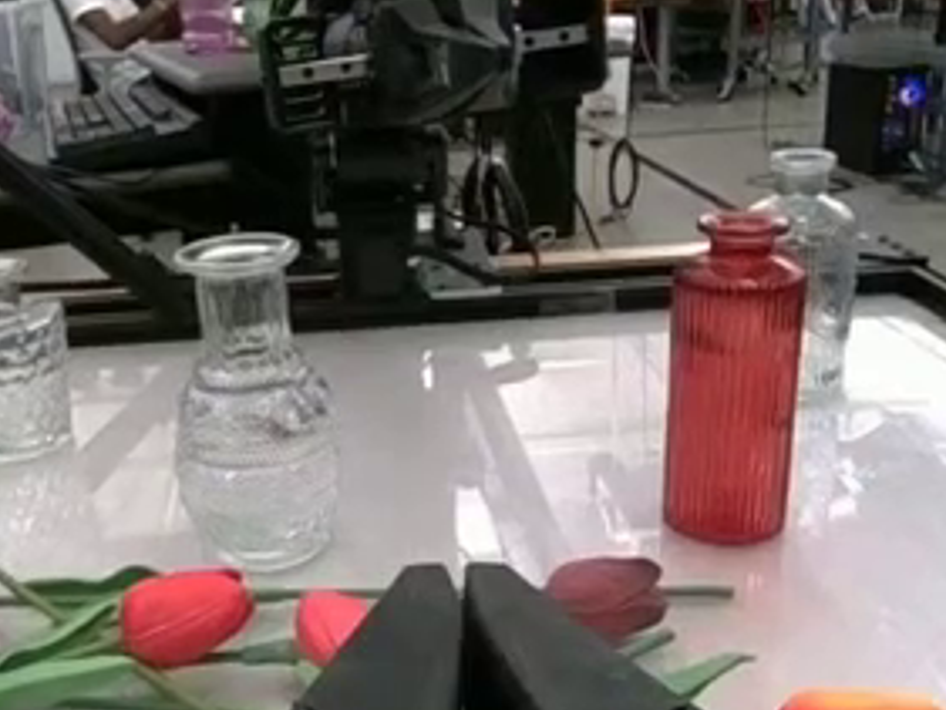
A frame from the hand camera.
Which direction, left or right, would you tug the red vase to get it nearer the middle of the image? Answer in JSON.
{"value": "left"}
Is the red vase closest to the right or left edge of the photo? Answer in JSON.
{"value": "right"}
